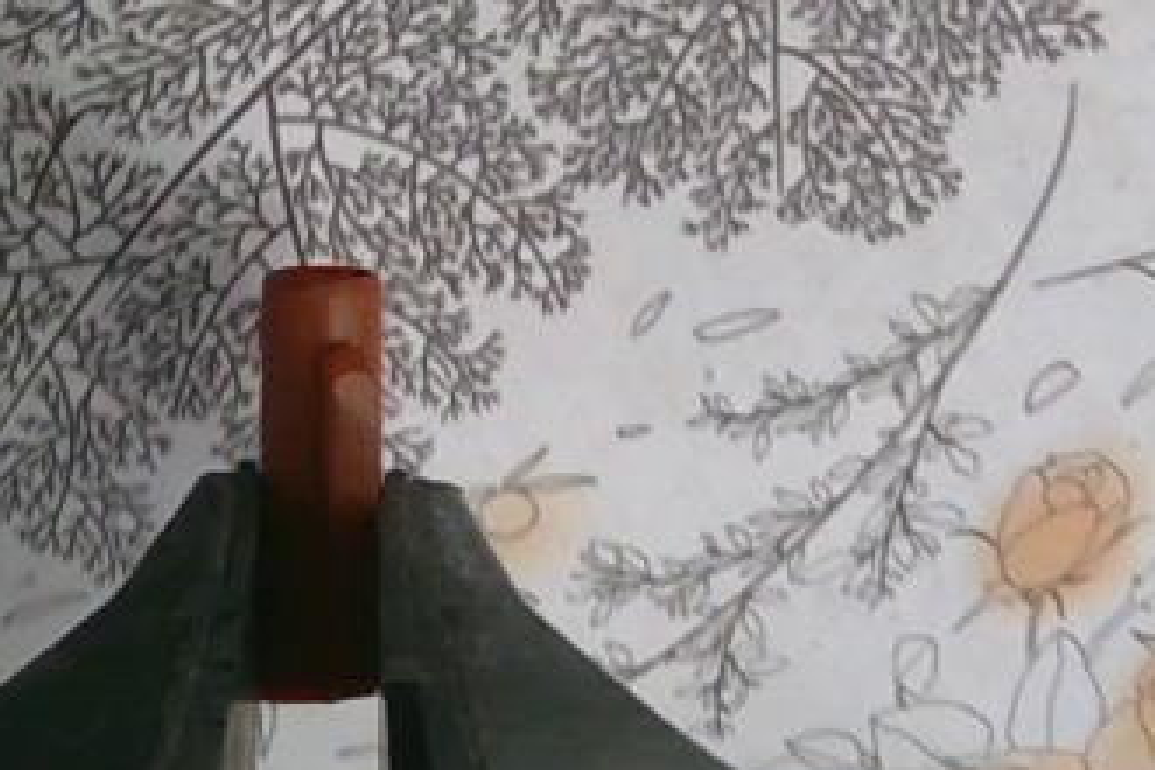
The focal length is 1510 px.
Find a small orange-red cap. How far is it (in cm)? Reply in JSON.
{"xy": [320, 390], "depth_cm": 12.9}
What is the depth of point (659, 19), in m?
0.146
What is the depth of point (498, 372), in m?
0.162
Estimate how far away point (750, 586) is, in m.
0.179
